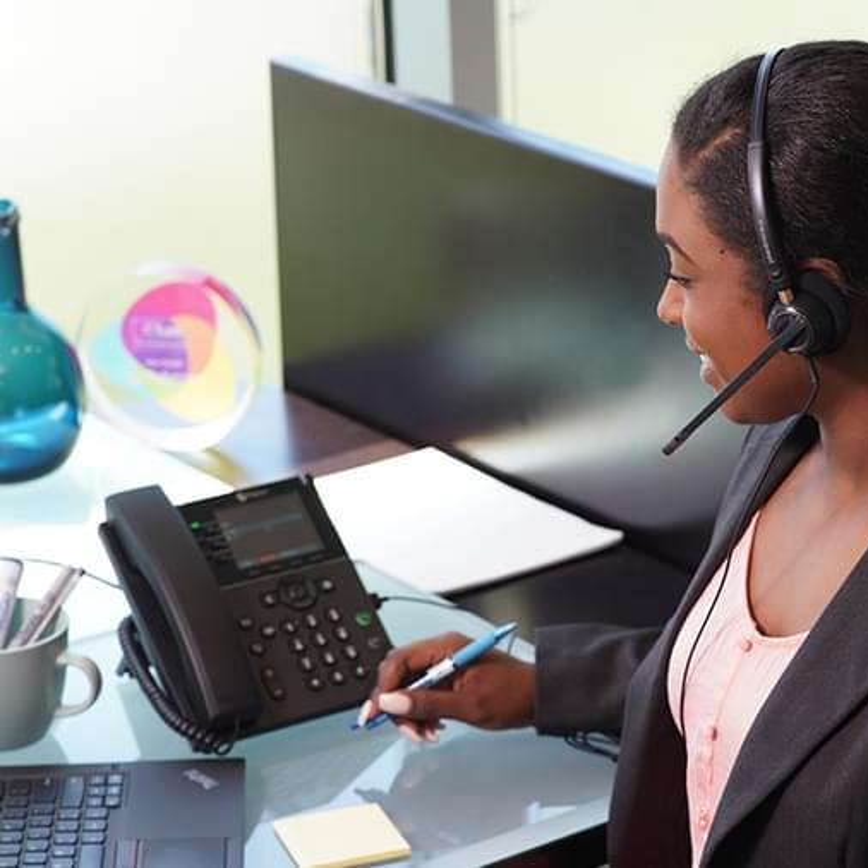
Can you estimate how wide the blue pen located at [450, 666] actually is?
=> Best guess: 0.01 metres.
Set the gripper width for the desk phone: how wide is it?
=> 0.19 metres, roughly.
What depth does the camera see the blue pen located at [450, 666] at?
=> Close to 2.22 metres.
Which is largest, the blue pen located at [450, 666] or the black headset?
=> It's the black headset.
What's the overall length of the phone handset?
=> That's around 0.20 metres.
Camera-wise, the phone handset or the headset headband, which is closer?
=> That would be the headset headband.
